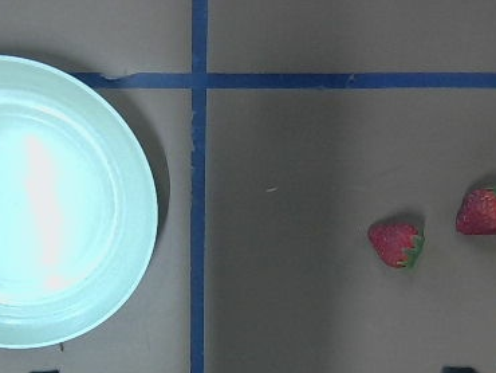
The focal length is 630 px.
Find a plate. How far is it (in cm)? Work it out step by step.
Location: (4, 201)
Edges: (6, 57), (6, 348)
Apparent size = 348 - 57 = 291 px
Physical size: about 19.8 cm
Distance = focal length * physical size / apparent size = 630 * 19.8 / 291 = 42.9 cm
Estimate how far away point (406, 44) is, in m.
0.405
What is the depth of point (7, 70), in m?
0.391
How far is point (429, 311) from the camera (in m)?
0.464
